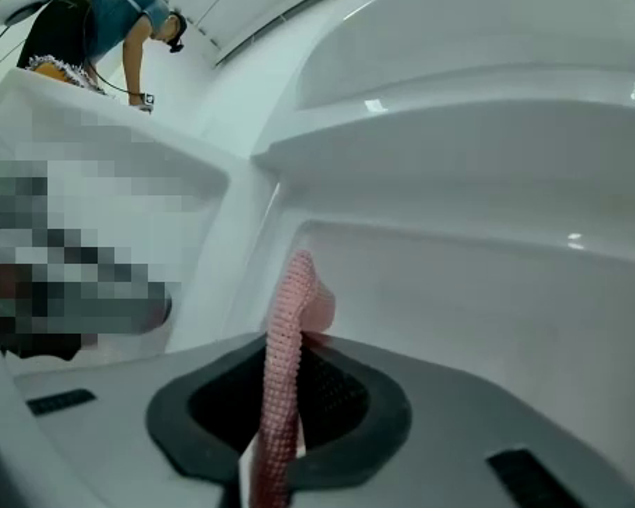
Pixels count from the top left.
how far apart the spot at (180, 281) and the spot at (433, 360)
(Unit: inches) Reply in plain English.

Approximately 10.0 inches.

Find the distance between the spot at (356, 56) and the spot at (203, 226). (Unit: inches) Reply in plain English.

It's about 5.7 inches.

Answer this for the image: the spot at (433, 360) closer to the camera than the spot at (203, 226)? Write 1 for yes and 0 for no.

0

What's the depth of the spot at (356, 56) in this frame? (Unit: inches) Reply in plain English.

Somewhere near 2.9 inches.

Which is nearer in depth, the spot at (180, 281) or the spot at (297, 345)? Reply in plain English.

The spot at (297, 345), I think.

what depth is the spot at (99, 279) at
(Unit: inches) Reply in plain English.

2.6 inches.

